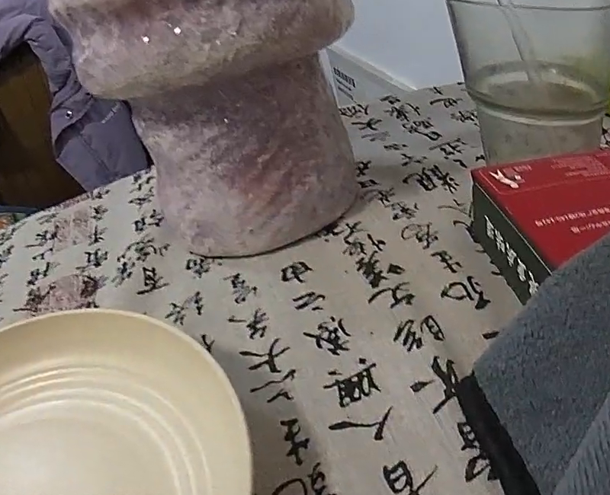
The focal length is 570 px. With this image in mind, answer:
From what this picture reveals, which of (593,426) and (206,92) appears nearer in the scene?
(593,426)

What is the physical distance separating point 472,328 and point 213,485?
0.119 m

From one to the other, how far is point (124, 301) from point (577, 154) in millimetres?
236

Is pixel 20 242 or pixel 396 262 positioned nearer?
pixel 396 262

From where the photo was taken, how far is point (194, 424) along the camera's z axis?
0.560ft

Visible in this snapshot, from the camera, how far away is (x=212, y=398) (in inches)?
6.63

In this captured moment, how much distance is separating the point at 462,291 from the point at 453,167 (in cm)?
11.5

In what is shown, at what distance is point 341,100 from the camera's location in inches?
50.94

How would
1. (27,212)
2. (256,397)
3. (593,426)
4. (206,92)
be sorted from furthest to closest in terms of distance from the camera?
1. (27,212)
2. (206,92)
3. (256,397)
4. (593,426)

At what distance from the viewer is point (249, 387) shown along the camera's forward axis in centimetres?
21.4

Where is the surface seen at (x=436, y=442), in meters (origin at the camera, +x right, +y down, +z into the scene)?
(0.044, 0.062, 0.175)

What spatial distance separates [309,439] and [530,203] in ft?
0.426

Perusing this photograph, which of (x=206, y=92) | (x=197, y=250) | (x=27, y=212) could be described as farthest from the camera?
(x=27, y=212)

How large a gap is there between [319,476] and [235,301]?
10.7cm

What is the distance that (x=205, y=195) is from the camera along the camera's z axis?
27.4cm

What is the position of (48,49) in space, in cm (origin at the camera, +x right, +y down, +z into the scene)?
(-38.7, -34.0, 81.0)

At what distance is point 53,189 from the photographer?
2.949 feet

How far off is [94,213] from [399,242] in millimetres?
221

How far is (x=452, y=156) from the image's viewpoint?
33.9 centimetres

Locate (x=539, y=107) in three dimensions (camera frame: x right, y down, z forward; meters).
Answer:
(0.114, -0.072, 0.255)

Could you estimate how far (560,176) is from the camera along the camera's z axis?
0.236 meters

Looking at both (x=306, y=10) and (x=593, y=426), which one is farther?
(x=306, y=10)

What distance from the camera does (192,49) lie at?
0.717 feet
